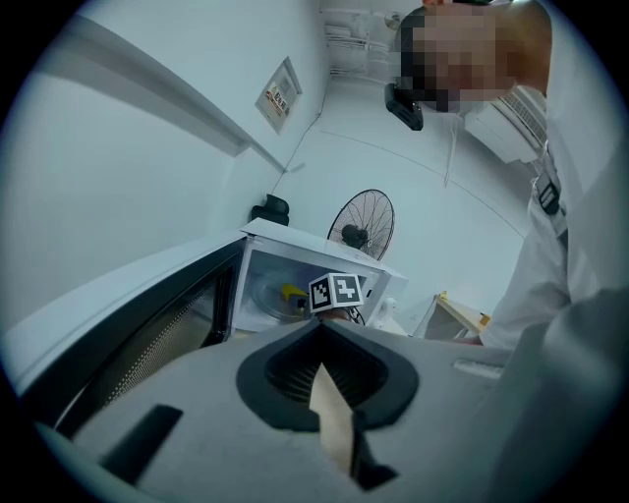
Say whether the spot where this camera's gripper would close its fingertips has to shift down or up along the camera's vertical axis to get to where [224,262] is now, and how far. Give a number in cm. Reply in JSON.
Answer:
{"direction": "up", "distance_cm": 3.6}

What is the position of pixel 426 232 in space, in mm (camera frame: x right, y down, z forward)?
(1236, -194, 1470)

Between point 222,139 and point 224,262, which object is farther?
point 222,139

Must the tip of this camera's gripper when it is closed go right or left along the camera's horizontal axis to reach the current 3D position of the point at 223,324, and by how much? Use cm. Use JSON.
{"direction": "left", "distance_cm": 18.8}

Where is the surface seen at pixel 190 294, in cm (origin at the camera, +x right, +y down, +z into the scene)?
(-11.5, 4.1, 10.7)

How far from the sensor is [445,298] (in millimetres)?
1489

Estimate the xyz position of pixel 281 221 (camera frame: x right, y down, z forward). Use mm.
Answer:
(-391, -303, 1573)

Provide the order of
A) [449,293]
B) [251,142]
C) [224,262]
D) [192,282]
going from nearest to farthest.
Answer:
[192,282]
[224,262]
[251,142]
[449,293]

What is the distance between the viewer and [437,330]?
1492 mm

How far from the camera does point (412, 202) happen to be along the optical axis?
1.457 m

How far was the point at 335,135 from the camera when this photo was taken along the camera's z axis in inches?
58.67

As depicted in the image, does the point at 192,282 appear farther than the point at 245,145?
No

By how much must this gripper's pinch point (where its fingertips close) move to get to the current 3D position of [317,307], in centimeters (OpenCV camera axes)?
(-0.7, 5.5, 15.7)

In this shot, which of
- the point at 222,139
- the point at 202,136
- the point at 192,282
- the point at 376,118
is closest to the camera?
the point at 192,282

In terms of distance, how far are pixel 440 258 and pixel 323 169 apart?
1.736 m

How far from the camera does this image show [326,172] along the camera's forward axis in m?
1.564

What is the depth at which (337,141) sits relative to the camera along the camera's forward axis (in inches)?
59.01

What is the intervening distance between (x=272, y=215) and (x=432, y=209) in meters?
1.783

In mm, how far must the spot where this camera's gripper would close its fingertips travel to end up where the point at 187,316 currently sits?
157

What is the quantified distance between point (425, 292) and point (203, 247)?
2085 millimetres

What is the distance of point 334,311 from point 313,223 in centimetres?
145.5

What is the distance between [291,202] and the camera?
165.6cm

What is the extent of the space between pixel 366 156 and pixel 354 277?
5.544ft

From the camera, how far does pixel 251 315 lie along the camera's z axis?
0.331 metres

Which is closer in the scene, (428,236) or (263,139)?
(263,139)

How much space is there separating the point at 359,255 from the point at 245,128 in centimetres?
107.0

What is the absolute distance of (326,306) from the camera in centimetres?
25.1
